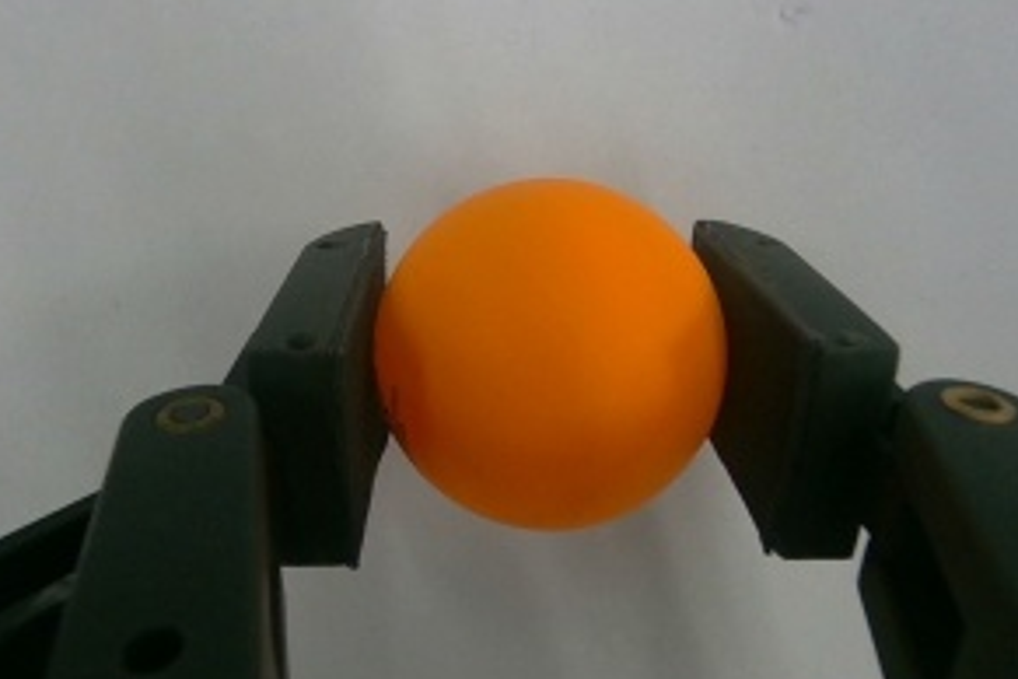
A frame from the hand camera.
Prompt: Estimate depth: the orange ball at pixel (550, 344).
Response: around 7.7 centimetres

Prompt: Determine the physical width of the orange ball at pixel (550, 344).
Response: around 3.9 centimetres

